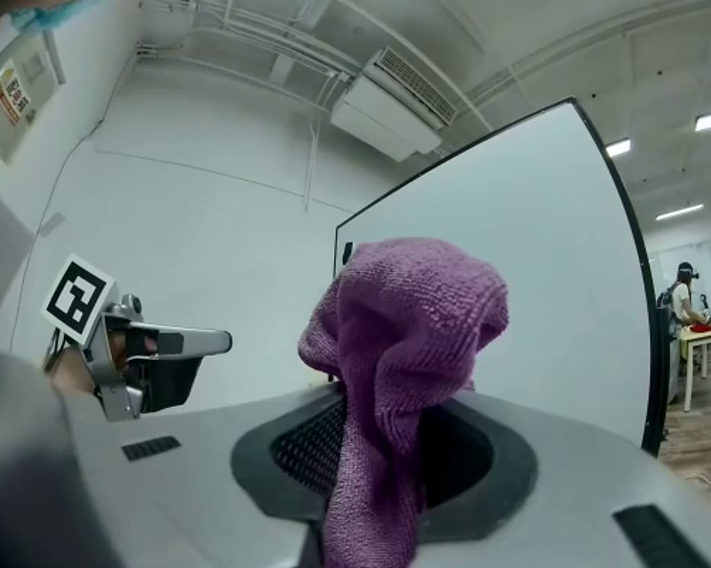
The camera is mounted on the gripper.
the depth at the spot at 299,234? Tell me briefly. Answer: It's 1.57 metres away.
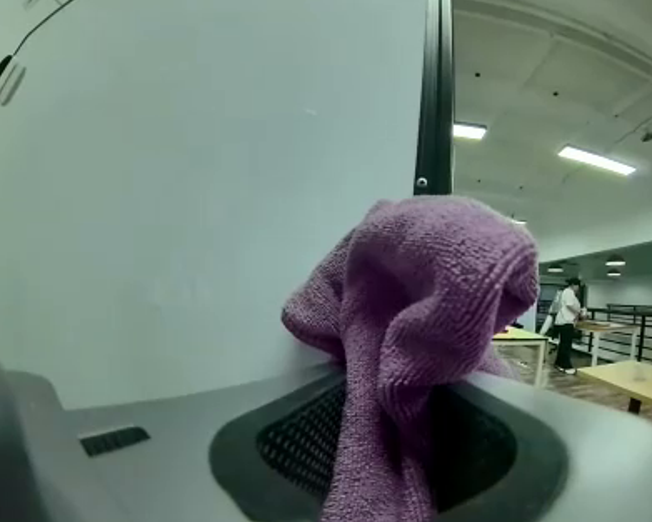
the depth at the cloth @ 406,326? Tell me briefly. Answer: It's 0.07 metres away.
